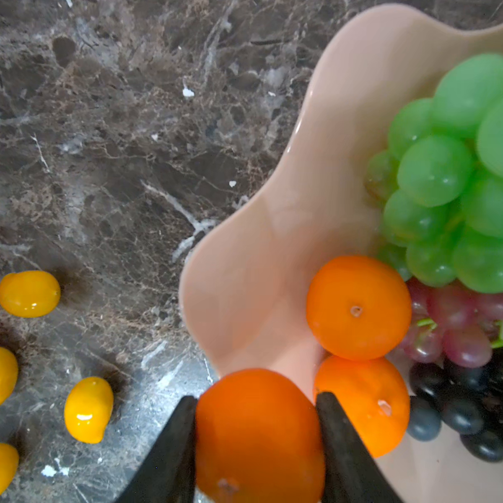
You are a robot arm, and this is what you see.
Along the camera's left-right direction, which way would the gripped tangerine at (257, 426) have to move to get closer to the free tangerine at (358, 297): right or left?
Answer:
Right
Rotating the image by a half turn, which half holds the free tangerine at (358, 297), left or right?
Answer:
Left
